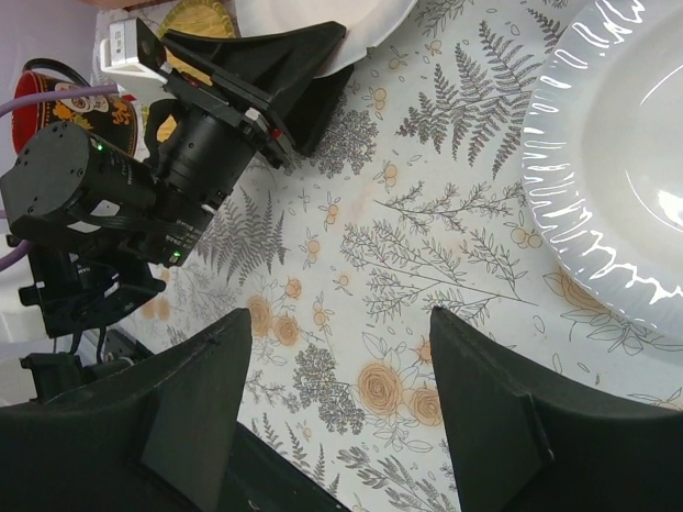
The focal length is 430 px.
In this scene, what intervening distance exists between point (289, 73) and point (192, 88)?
6.6 cm

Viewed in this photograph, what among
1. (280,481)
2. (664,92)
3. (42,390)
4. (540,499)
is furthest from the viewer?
(42,390)

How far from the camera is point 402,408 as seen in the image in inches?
12.35

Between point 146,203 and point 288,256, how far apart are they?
146mm

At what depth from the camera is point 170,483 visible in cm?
8.1

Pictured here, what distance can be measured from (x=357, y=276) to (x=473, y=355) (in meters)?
0.241

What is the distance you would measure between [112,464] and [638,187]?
246 millimetres

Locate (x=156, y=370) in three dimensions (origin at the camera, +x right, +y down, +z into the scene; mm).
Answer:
(-39, 24, 89)

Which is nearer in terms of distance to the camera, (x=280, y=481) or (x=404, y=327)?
(x=404, y=327)

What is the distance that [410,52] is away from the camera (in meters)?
0.311

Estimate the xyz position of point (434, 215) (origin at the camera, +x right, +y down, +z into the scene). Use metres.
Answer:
(0.064, -0.028, 0.299)

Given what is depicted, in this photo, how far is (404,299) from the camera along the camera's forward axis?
0.313 m

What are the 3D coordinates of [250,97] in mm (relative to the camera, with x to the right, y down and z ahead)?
(-58, -101, 276)

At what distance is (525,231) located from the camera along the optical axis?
0.260m

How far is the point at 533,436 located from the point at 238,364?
0.090m

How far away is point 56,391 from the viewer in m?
0.449

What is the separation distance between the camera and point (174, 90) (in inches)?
11.55

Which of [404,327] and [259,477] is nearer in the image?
[404,327]

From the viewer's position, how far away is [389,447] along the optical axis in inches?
12.64

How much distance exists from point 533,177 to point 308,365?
240mm

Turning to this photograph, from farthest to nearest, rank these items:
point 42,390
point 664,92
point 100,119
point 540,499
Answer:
point 100,119 → point 42,390 → point 664,92 → point 540,499

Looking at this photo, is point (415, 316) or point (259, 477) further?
point (259, 477)

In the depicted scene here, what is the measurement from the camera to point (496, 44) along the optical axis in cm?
27.2
